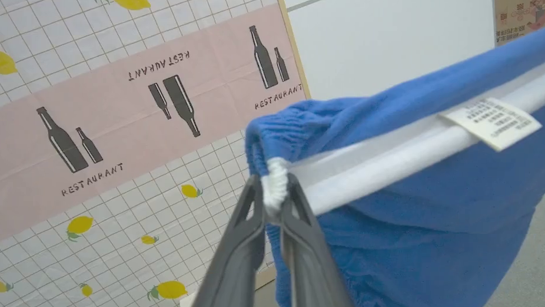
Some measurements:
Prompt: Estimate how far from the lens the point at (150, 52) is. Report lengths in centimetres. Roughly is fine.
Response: The point at (150, 52) lies at roughly 75 centimetres from the camera.

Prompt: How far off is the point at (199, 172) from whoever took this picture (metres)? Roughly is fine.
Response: Measured from the camera, the point at (199, 172) is 0.88 metres away.

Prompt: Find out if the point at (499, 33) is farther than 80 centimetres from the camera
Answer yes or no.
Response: yes

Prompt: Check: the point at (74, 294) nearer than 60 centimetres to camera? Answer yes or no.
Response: no

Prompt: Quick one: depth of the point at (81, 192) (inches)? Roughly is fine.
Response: The point at (81, 192) is at a depth of 30 inches.

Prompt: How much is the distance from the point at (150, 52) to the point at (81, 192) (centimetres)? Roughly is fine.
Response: The point at (81, 192) lies at a distance from the point at (150, 52) of about 43 centimetres.

